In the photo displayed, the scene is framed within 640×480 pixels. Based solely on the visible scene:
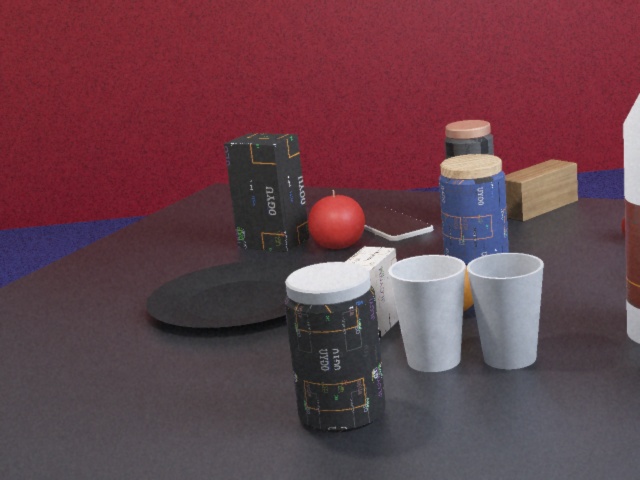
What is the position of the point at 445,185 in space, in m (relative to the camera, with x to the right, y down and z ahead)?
(0.165, -0.072, 1.393)

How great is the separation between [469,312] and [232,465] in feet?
1.331

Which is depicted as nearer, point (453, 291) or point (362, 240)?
point (453, 291)

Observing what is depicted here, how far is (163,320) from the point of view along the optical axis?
4.276ft

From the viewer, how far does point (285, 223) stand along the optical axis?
1.546 meters

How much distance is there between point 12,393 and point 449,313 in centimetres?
49.3

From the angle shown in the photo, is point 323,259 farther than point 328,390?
Yes

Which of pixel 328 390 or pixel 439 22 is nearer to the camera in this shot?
pixel 328 390

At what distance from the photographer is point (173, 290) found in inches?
55.62

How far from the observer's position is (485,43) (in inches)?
177.17

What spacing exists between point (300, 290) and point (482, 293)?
0.212m

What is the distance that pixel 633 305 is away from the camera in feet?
3.697

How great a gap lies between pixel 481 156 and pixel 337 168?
3.258 meters

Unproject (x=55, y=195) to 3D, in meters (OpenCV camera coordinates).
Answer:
(-1.179, -0.198, 4.721)

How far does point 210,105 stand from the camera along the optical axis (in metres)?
4.591

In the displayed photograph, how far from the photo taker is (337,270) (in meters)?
1.016

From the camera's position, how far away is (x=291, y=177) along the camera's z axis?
1.551m

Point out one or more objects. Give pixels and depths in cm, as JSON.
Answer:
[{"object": "cup", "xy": [430, 309], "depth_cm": 108.7}, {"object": "plate", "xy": [224, 295], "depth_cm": 139.6}]
